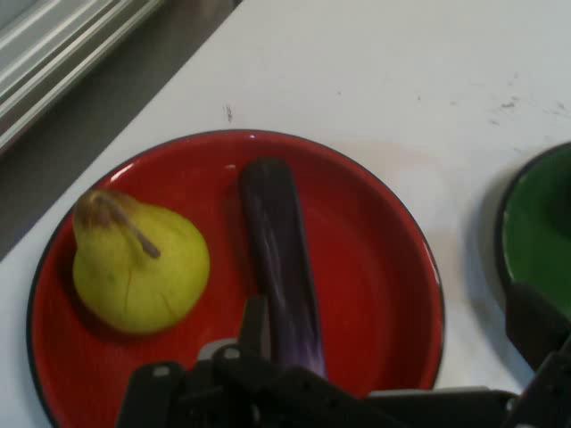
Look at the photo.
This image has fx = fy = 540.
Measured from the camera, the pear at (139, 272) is 0.287 m away.
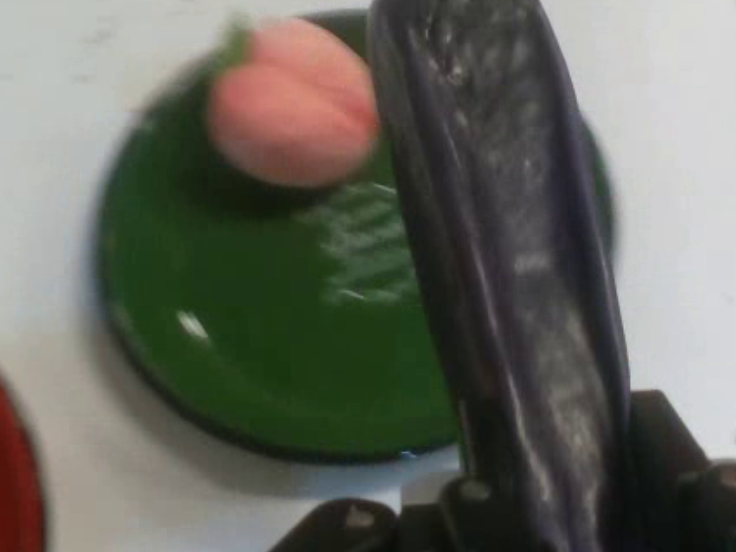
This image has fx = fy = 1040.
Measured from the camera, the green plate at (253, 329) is 0.448 m away.
